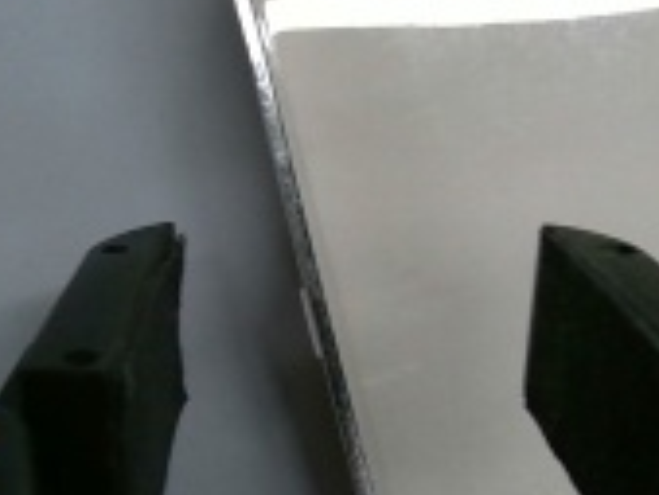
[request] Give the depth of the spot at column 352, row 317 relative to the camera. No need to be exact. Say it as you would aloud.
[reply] thirteen centimetres
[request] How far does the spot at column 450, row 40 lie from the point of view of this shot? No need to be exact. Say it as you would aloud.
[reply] thirteen centimetres
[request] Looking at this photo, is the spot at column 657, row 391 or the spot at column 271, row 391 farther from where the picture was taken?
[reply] the spot at column 271, row 391
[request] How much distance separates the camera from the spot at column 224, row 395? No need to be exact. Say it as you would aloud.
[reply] twelve centimetres
